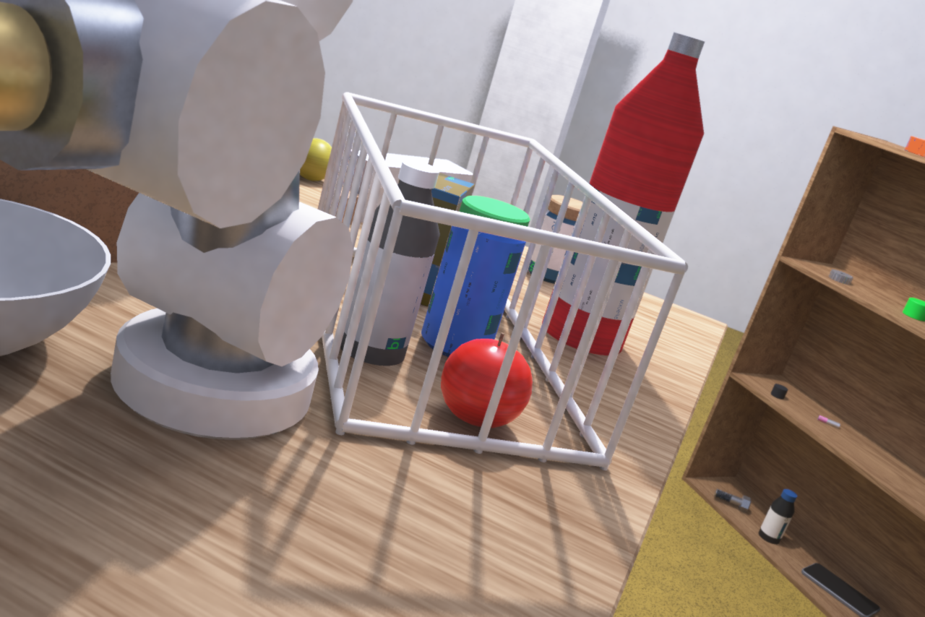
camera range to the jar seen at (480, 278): 0.734 meters
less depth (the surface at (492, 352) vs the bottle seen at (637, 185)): the surface at (492, 352)
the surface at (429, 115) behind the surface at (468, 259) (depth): 0.331 meters
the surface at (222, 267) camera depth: 0.515 meters
